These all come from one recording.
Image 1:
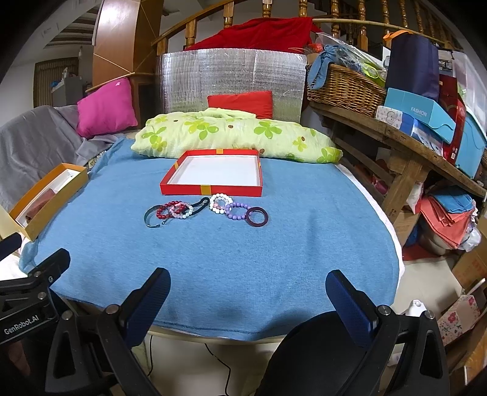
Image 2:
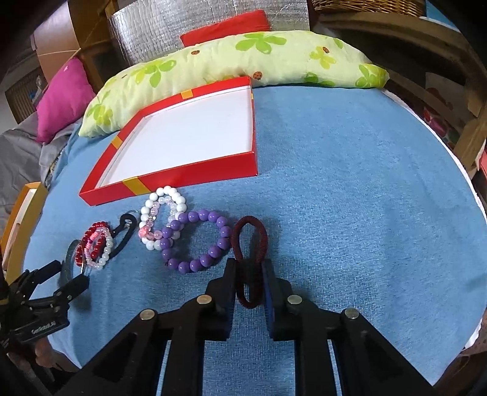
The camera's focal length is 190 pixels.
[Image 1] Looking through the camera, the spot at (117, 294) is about 270 mm away.
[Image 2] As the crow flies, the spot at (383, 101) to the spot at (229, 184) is 381 mm.
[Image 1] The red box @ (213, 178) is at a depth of 526 mm.
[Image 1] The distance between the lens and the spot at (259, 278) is 307 mm.
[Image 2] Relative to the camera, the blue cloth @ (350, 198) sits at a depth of 151 mm.
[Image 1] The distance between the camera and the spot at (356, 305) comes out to 71 mm.
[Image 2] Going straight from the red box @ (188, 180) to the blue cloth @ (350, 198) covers 158 mm.
